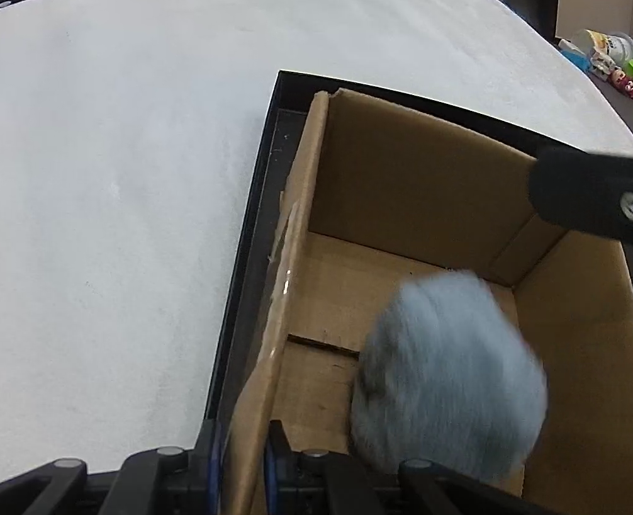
How far away from the viewer does the brown cardboard box @ [581, 366] sit? Reply in plain English.
Answer:
Approximately 0.182 metres.
Range to the black tray @ [248, 252]? Reply in plain English.
Answer:
Depth: 0.242 metres.
camera distance: the point at [80, 79] less than the point at [492, 281]? Yes or no?
Answer:
No.
What distance is the fluffy grey-blue ball @ [450, 378] from the camera at? Reply in plain English.
Answer:
I'd estimate 0.144 metres.
Is the distance from the camera to the point at [609, 379] smaller than the distance from the camera to the point at [193, 152]? Yes or no?
Answer:
Yes.
Checking: how far is the brown cardboard box @ [581, 366] from the black tray @ [248, 252]? Reply in plain English.
Answer:
Close to 0.172 metres.
In this image, is the point at [21, 174] over 0.6 metres away from the camera? Yes or no?
Answer:
No.
